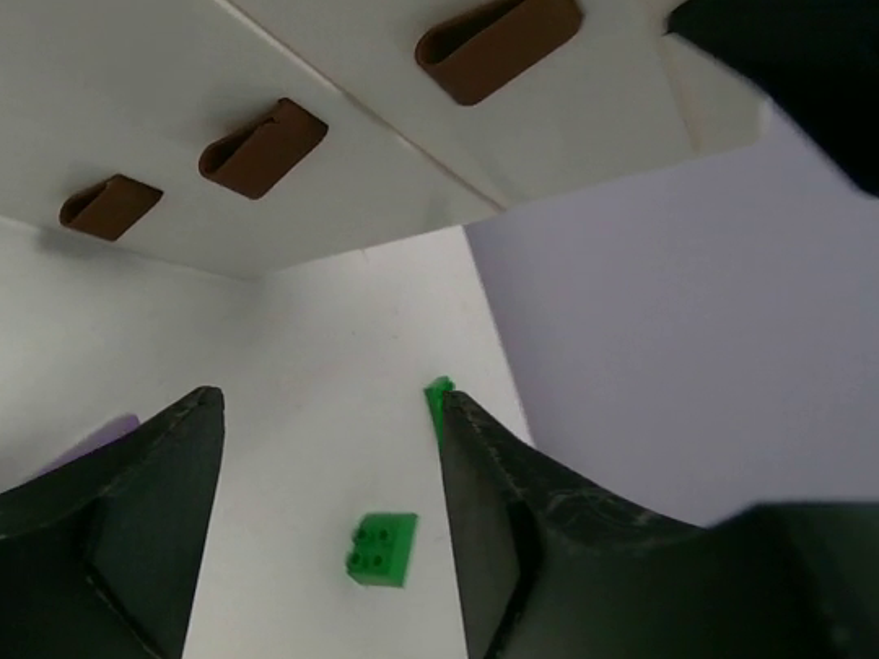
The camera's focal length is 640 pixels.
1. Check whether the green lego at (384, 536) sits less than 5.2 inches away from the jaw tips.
No
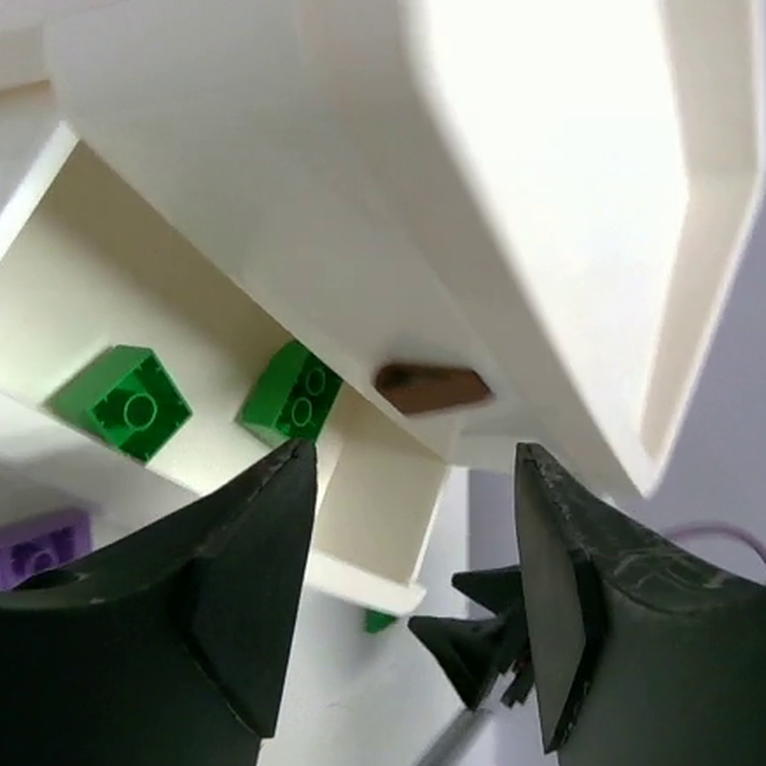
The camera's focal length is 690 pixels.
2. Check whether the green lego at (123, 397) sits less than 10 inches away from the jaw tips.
Yes
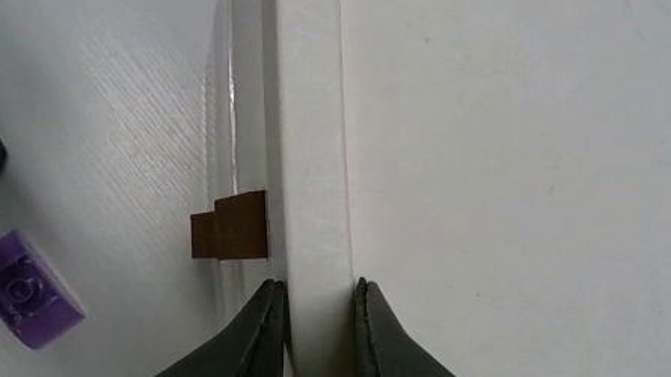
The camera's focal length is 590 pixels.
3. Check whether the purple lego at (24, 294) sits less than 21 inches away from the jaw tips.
Yes
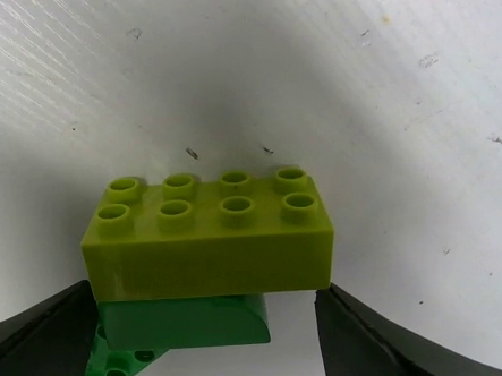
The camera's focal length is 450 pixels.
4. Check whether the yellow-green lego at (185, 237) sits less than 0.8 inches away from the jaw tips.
No
